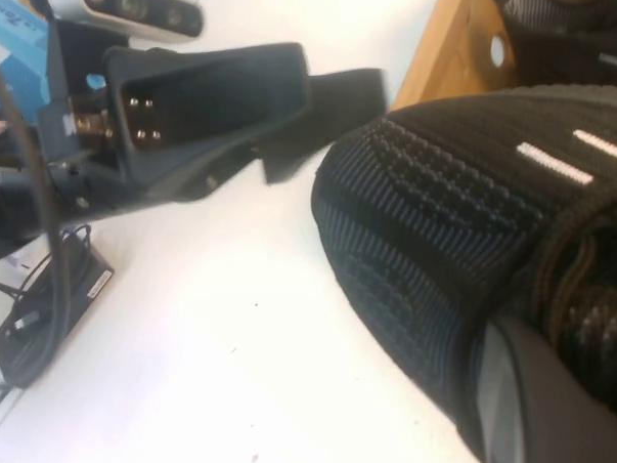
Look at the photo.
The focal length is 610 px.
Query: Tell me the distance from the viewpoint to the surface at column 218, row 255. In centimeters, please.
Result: It's roughly 71.1 cm from the lens.
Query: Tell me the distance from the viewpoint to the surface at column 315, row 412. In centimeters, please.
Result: Roughly 52.5 cm.
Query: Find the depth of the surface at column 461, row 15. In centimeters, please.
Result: I'd estimate 49.0 cm.
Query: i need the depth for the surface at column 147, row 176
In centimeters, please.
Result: Maybe 22.7 cm.
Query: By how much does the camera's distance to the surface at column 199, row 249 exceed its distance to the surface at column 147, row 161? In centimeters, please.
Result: Approximately 51.1 cm.
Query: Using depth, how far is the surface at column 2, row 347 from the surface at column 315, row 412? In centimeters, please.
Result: ~51.4 cm
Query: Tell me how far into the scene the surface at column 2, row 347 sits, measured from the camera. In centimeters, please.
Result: Roughly 82.6 cm from the viewpoint.
